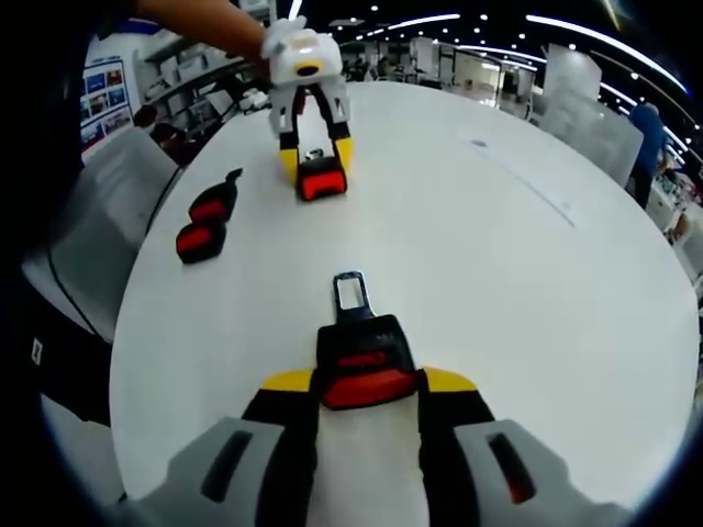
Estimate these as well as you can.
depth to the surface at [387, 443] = 4.0 inches
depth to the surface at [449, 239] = 7.7 inches
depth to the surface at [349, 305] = 6.3 inches
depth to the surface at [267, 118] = 24.2 inches
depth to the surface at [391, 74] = 158.2 inches
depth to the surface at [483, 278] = 6.6 inches
